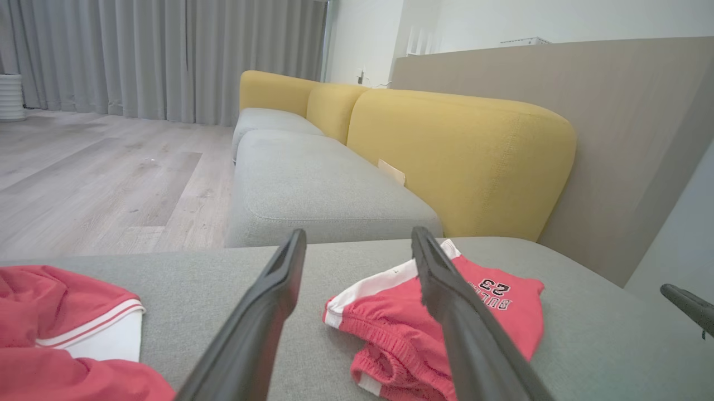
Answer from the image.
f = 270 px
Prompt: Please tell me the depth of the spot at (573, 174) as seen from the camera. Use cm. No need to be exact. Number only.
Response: 79

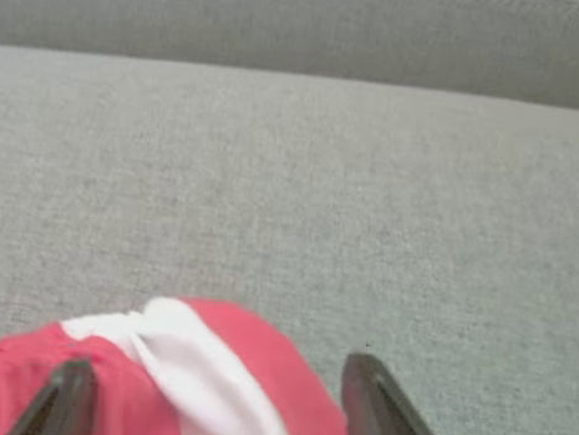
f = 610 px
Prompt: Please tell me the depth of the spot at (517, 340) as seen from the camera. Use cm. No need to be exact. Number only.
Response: 18

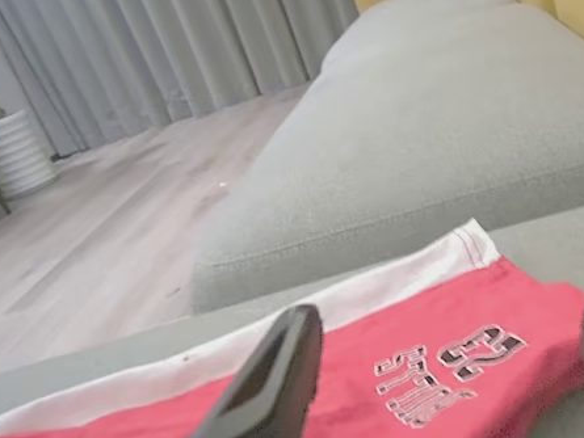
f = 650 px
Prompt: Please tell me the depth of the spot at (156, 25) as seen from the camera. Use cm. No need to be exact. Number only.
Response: 384

